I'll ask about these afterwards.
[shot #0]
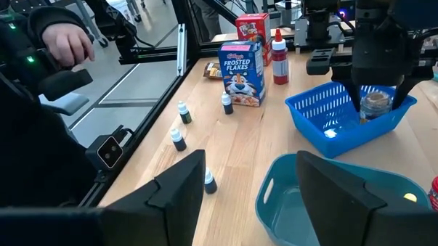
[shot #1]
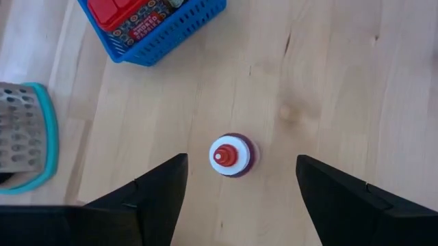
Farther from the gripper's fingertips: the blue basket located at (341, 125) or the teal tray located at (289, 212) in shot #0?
the blue basket
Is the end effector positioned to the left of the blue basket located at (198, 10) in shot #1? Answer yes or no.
no
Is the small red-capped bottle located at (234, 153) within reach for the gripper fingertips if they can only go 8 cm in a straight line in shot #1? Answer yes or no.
yes
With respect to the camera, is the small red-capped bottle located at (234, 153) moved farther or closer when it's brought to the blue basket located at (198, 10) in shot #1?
farther
